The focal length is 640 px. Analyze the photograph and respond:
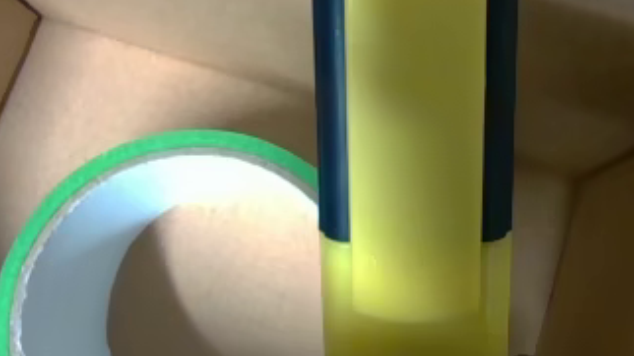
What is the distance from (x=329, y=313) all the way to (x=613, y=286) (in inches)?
3.57

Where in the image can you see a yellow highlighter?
(412,199)

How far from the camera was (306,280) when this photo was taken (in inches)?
7.76

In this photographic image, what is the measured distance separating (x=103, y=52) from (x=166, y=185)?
0.06 meters

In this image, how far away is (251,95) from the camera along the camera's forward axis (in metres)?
0.21

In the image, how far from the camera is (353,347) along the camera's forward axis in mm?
80

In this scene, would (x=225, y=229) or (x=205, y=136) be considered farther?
(x=225, y=229)

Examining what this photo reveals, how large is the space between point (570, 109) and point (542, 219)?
56mm

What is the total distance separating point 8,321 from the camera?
152 millimetres

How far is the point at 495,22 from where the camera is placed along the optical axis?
0.234 ft

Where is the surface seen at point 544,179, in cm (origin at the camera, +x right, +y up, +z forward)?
(7.1, -0.1, 19.2)

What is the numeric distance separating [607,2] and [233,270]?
135 millimetres

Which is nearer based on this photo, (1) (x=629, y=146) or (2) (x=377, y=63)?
(2) (x=377, y=63)

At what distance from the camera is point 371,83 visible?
74 millimetres

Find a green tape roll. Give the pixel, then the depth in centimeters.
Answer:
(111, 325), 19.9 centimeters

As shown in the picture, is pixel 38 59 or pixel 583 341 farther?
pixel 38 59

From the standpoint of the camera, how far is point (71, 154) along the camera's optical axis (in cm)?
20.9

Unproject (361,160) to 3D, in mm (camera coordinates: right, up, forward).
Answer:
(5, 2, 76)

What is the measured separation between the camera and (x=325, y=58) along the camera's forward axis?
7.6cm
